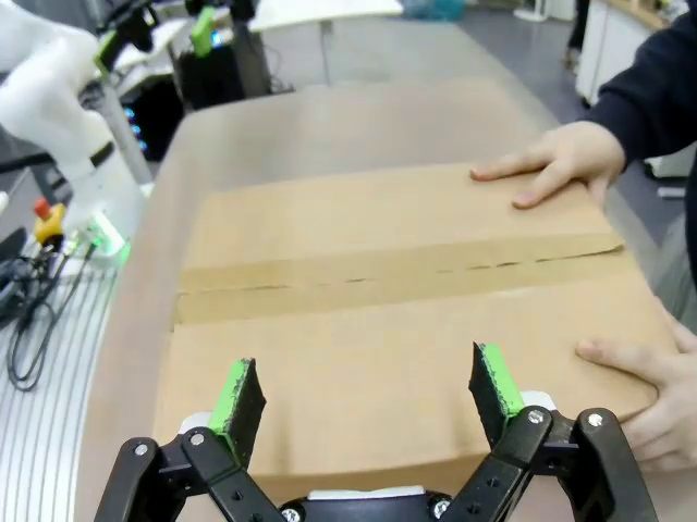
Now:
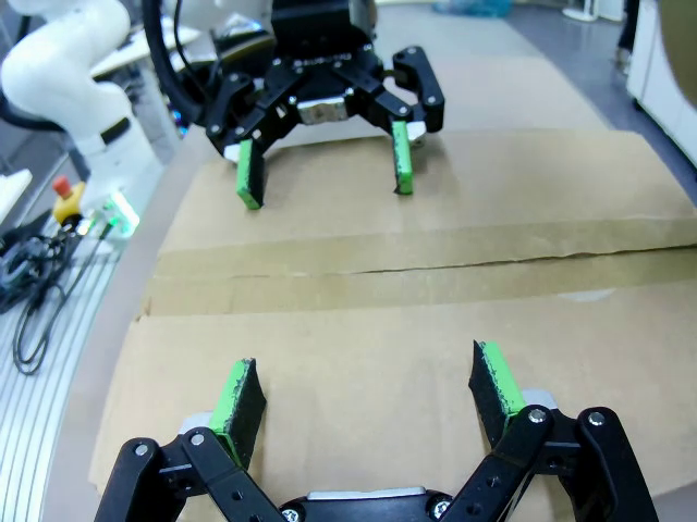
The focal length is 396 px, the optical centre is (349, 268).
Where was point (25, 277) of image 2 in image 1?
[13, 298]
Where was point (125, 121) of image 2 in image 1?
[110, 145]
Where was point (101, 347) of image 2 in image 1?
[114, 359]
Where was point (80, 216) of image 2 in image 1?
[61, 237]
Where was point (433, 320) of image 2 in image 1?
[406, 317]
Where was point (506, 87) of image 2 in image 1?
[457, 107]
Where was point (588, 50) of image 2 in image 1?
[538, 51]
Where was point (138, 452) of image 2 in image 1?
on the gripper
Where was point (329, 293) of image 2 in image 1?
[328, 301]
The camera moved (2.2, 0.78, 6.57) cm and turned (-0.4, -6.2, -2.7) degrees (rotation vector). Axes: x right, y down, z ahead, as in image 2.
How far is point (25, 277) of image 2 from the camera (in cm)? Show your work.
Match in image 1: (13, 298)
Lens distortion: too large to triangulate
Depth by eye ≈ 57.2 cm
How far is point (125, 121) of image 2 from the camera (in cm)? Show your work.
Match in image 1: (110, 145)
Lens distortion: too large to triangulate
Depth by eye ≈ 50.8 cm
